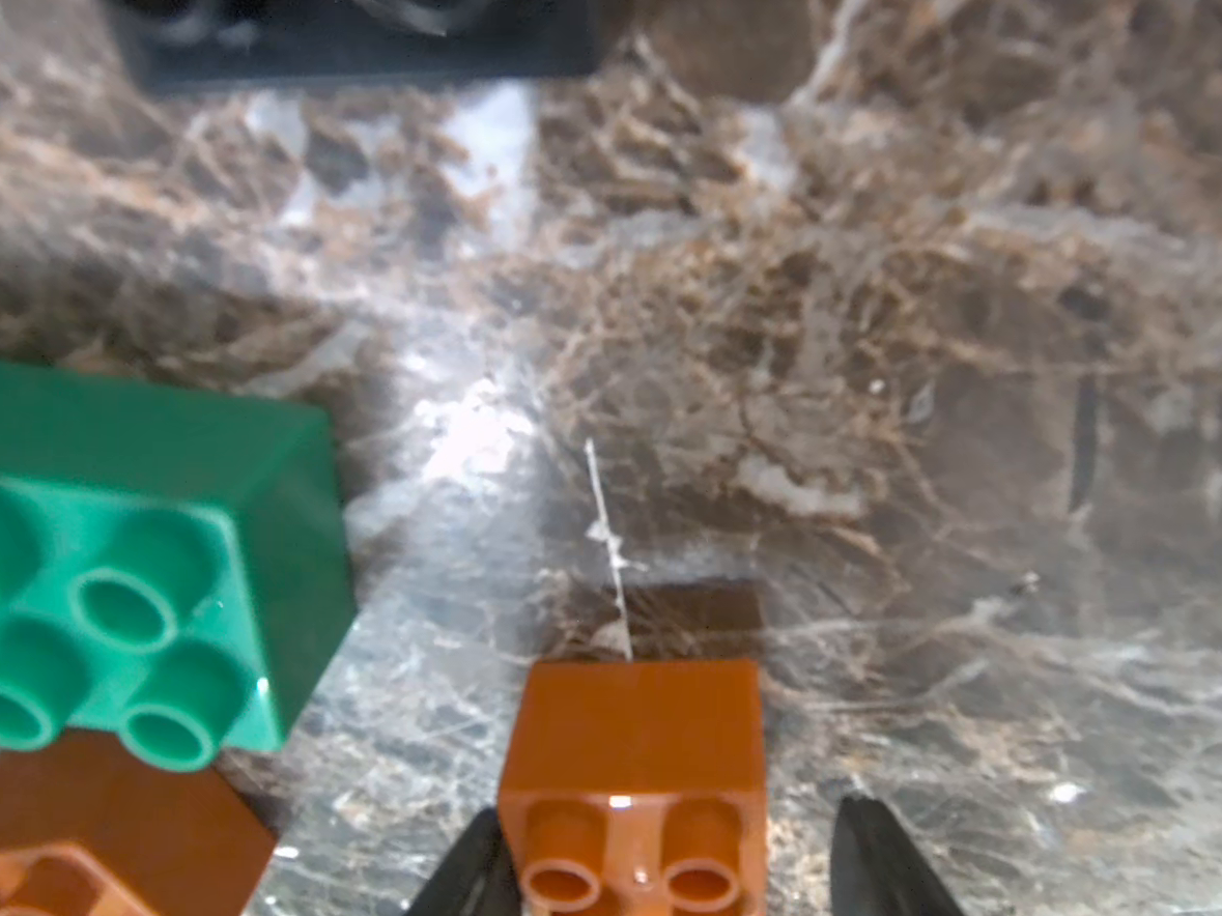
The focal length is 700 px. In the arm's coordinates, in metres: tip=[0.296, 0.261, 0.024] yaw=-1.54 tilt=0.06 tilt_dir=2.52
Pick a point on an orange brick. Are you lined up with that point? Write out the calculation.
Orange brick: at (636, 731)
Going straight down, the gripper lands at: (686, 841)
Offset right in the picture ≈ -0.006 m
Offset up in the picture ≈ 0.018 m
Picture right, in the arm's axes = (cos(yaw), sin(yaw)) = (cos(-1.54), sin(-1.54)) = (0.031, -1.000)
Picture up, in the arm's axes = (-sin(yaw), cos(yaw)) = (1.000, 0.031)
Move = offset right · picture right + offset up · picture up = -0.006 · (0.031, -1.000) + 0.018 · (1.000, 0.031) = (0.018, 0.007) m
Goal = tip + move = (0.296, 0.261) + (0.018, 0.007) = (0.314, 0.268) m
Length of the move = √(0.018² + 0.007²) = 0.019 m
Lined up (within 0.02 m)? 0.019 < 0.02, so yes
